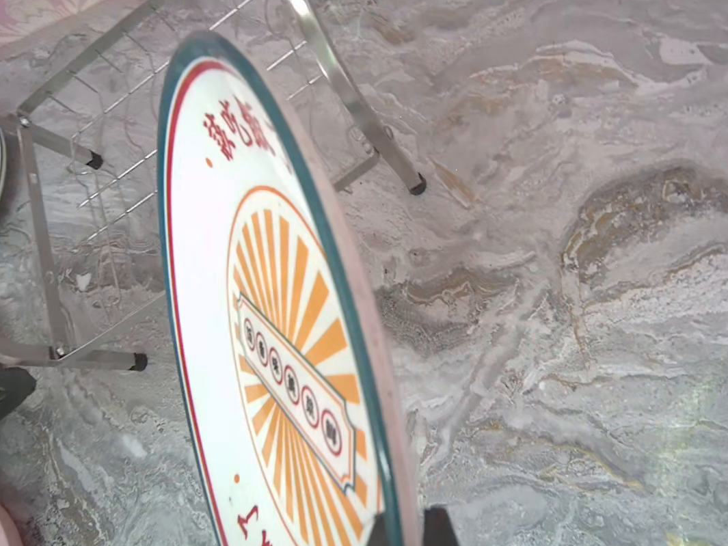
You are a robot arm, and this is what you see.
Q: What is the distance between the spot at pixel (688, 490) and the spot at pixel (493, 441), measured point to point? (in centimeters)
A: 12.5cm.
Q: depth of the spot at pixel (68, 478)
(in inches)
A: 18.9in.
